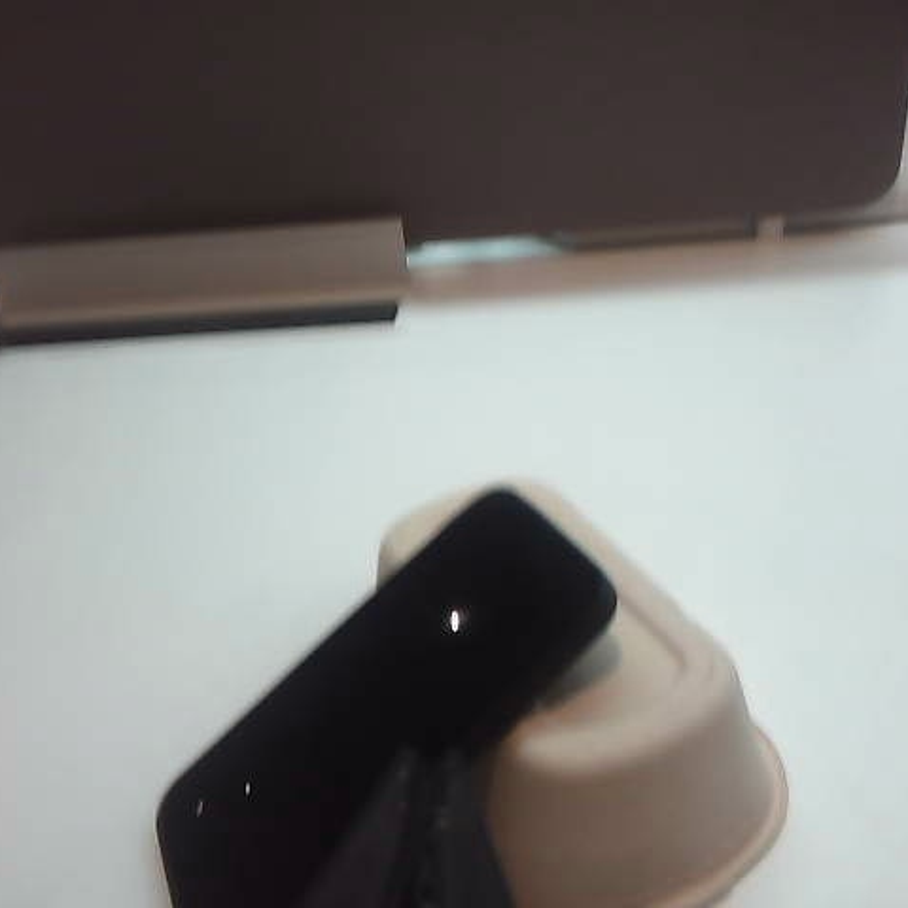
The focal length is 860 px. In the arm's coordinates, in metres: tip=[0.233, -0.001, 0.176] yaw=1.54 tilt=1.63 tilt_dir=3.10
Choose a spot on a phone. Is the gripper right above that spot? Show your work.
Phone: at (466, 634)
Going straight down, the gripper lands: below the picture
Error right in the picture ≈ -0.017 m
Error up in the picture ≈ 0.150 m
Picture right, in the arm's axes = (cos(yaw), sin(yaw)) = (cos(1.54), sin(1.54)) = (0.031, 1.000)
Picture up, in the arm's axes = (-sin(yaw), cos(yaw)) = (-1.000, 0.031)
Move = error right × picture right + error up × picture up = -0.017 × (0.031, 1.000) + 0.150 × (-1.000, 0.031) = (-0.151, -0.012) m
Goal = tip + move = (0.233, -0.001) + (-0.151, -0.012) = (0.082, -0.013) m
Length of the move = √((-0.151)² + (-0.012)²) = 0.151 m
Lined up (within 0.02 m)? 0.151 ≥ 0.02, so no
